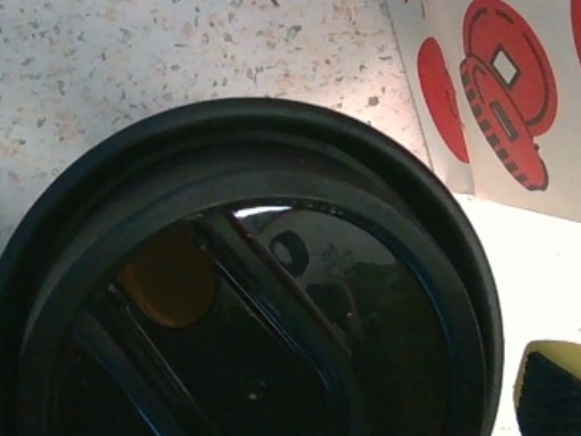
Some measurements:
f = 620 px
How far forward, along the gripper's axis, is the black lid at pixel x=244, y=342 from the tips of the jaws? That'd be 1.4 centimetres.
